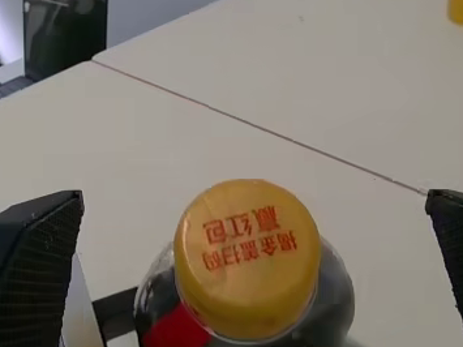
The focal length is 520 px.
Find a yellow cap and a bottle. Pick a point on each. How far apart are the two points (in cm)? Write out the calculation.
Yellow cap: pixel (248, 243), depth ≈ 12.3 cm
Bottle: pixel (244, 304), depth ≈ 11.6 cm
Offset across the image ≈ 1.3 cm
Depth offset = 12.3 − 11.6 = 0.7 cm
Straight-line distance = √(offset across the image² + depth offset²) = √(1.3² + 0.7²) = 1.5 cm
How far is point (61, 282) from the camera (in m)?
0.091
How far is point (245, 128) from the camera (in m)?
0.401
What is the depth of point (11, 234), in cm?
7.5
